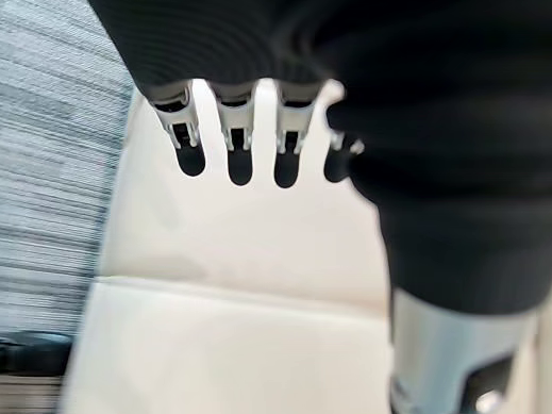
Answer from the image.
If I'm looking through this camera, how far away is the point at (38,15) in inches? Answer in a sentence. It's 22.8 inches away.
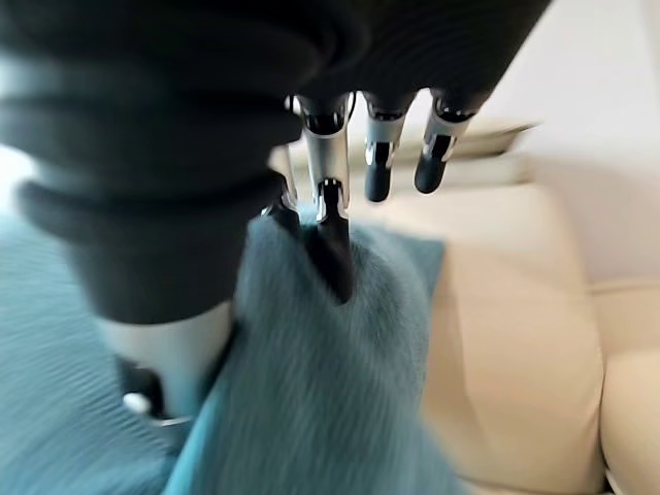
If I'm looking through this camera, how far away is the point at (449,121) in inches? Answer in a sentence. It's 5.1 inches away.
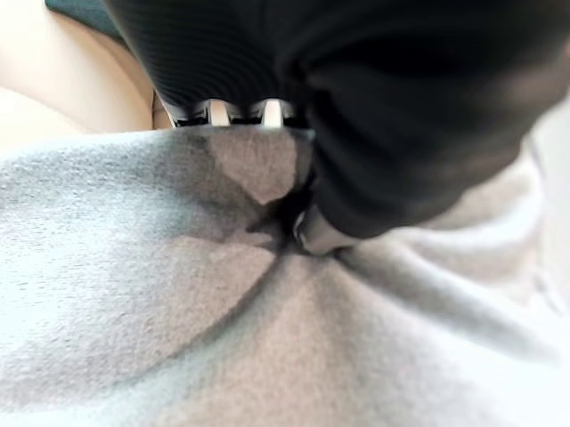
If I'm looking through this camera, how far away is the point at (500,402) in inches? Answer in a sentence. It's 3.7 inches away.
